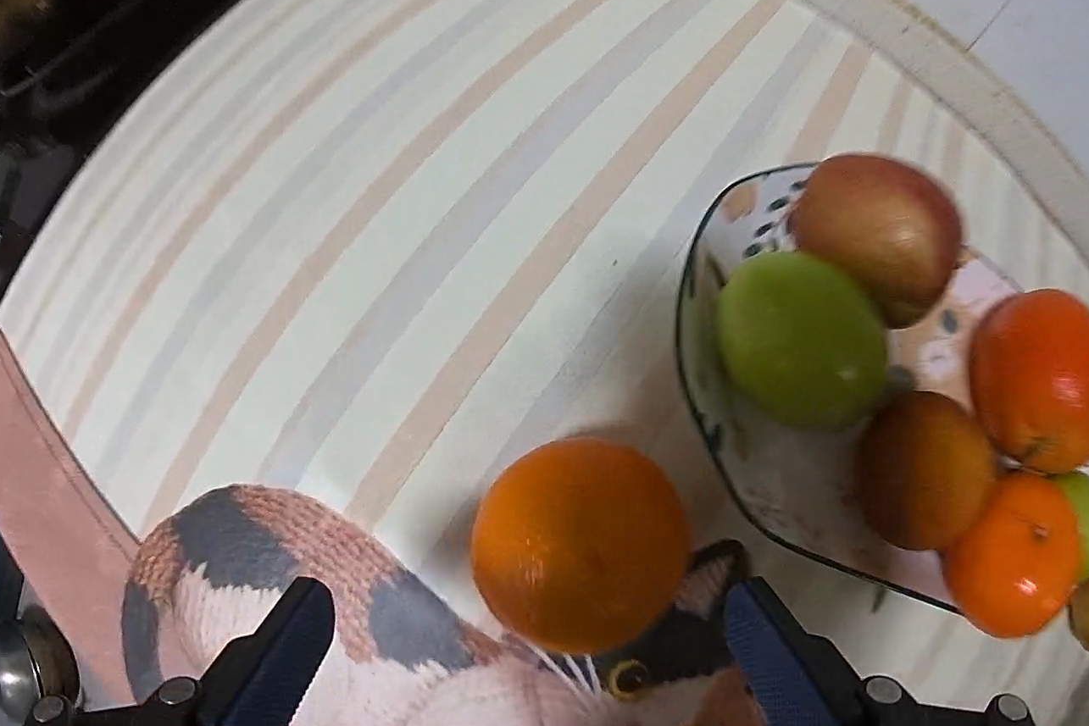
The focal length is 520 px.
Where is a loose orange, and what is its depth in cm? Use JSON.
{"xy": [580, 545], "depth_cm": 12.8}
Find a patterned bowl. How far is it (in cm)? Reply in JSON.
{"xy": [697, 335], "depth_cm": 15.9}
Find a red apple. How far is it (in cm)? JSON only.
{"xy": [874, 234], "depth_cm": 12.8}
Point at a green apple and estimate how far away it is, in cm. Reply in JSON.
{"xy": [804, 337], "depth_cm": 12.8}
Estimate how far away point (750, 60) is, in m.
0.205
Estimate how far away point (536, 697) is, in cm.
17.0
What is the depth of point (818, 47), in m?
0.207
